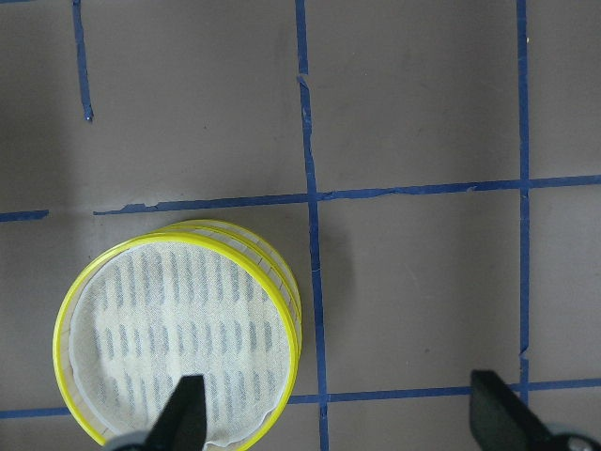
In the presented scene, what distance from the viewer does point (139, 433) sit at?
0.414m

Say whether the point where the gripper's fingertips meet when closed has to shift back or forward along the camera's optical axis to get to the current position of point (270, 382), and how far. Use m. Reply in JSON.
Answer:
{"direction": "forward", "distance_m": 0.258}

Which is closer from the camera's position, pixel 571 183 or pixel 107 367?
pixel 107 367

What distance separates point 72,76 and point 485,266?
50.5 centimetres

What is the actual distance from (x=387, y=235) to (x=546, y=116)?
21.3 centimetres

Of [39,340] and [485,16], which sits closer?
[485,16]

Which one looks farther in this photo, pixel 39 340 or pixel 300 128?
pixel 39 340

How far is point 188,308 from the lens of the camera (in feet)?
1.369

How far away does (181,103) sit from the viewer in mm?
479

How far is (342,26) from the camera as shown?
46.6 centimetres

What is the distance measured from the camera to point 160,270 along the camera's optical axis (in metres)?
0.414

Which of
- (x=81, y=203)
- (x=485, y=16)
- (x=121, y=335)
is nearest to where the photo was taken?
(x=121, y=335)

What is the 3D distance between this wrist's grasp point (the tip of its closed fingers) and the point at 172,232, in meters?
0.256

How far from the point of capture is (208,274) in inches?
16.27

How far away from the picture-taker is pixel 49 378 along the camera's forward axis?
519 millimetres

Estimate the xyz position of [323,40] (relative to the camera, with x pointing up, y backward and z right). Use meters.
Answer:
(0.198, -0.468, 0.023)

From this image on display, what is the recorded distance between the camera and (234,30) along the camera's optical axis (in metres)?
0.469

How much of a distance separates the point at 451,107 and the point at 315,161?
158mm

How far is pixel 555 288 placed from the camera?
49.5cm

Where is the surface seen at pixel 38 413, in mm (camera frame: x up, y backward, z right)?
(-228, -525, -320)

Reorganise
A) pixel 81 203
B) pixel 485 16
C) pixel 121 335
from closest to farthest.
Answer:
pixel 121 335 → pixel 485 16 → pixel 81 203

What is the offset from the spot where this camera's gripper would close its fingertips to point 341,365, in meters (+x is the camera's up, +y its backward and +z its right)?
(-0.105, -0.350, 0.034)

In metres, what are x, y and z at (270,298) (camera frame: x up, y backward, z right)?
(-0.069, -0.412, -0.030)

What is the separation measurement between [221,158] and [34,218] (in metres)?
0.226

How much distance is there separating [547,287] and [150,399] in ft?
1.456

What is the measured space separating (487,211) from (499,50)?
174mm

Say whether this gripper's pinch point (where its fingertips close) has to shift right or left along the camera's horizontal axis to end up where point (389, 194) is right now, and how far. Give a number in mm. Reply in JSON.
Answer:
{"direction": "right", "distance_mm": 85}
